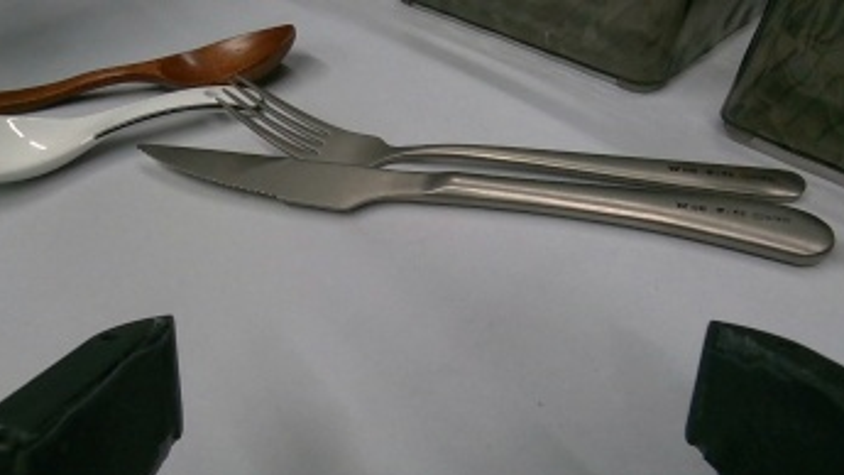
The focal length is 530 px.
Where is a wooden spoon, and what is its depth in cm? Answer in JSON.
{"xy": [243, 55], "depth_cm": 22.9}
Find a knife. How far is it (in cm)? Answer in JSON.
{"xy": [774, 231], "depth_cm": 14.3}
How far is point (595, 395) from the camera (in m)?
0.127
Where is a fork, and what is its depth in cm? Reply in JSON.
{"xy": [302, 135], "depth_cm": 20.5}
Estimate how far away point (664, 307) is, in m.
0.139
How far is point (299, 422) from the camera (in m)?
0.133
